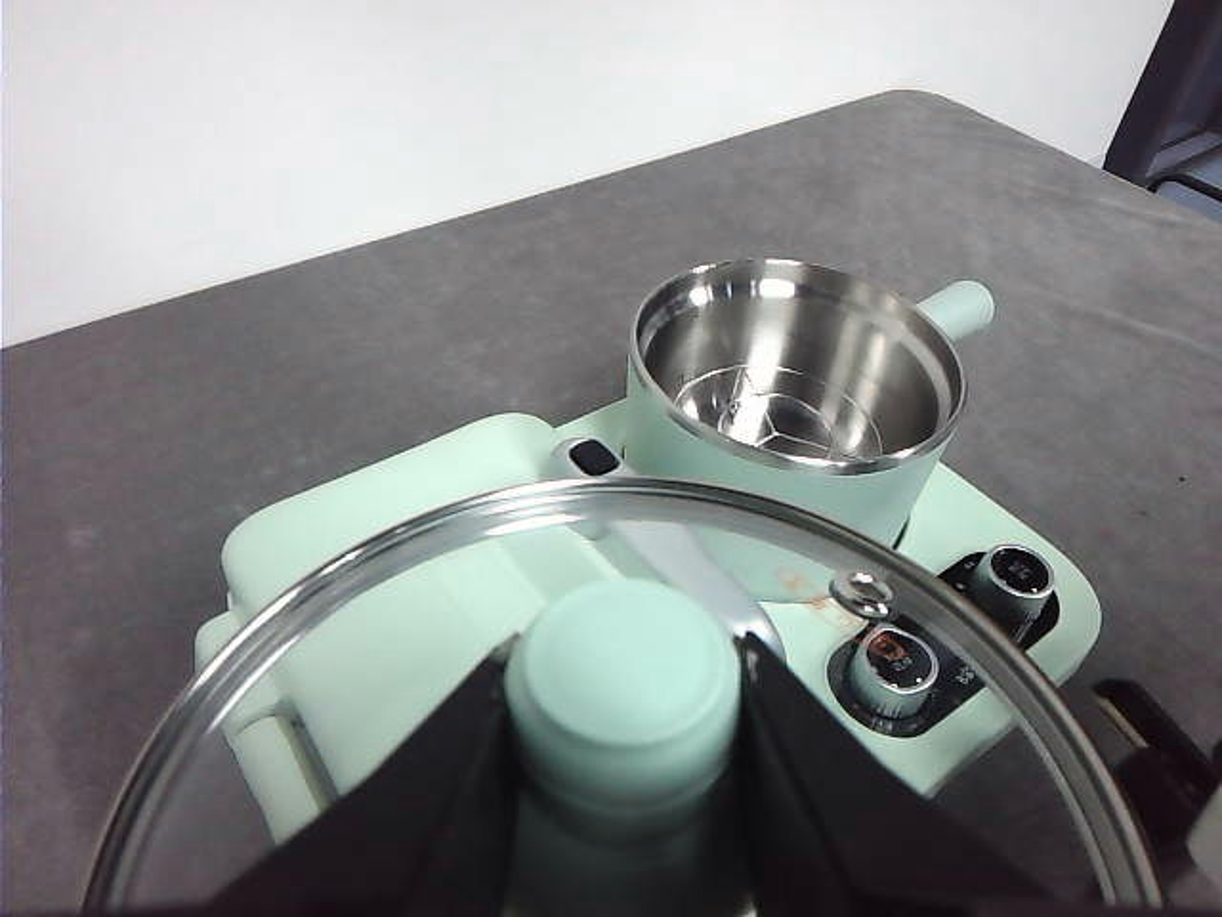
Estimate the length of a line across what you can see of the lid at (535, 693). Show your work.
Real size ≈ 14.6 cm
Opposite edges: (186, 690), (1058, 699)
Size in the image = √((1058 - 186)² + (699 - 690)²) = 872 px
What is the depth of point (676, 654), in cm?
10.8
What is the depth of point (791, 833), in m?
0.083
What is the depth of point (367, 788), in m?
0.083
